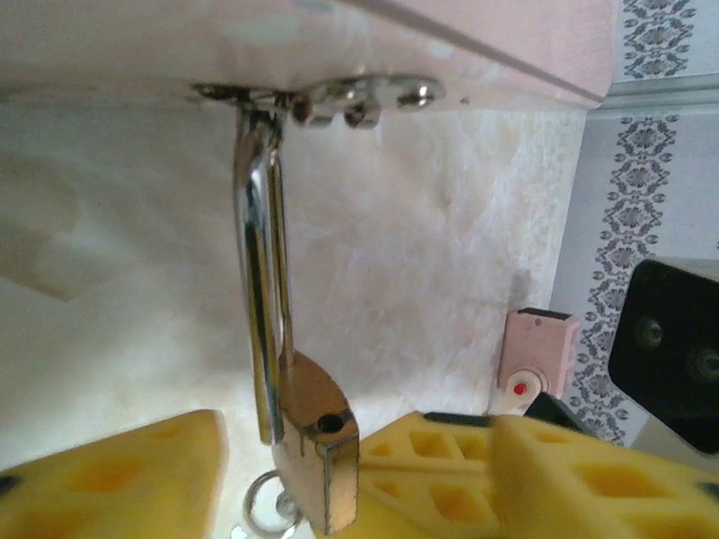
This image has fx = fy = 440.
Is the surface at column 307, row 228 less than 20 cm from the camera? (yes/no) yes
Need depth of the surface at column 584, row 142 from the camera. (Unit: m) About 0.673 m.
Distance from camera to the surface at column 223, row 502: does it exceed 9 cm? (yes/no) yes
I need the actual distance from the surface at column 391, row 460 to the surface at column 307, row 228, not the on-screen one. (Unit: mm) I get 86 mm.
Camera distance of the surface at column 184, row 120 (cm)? Depth: 11.4 cm.
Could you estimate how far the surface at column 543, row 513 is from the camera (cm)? 6.8 cm.
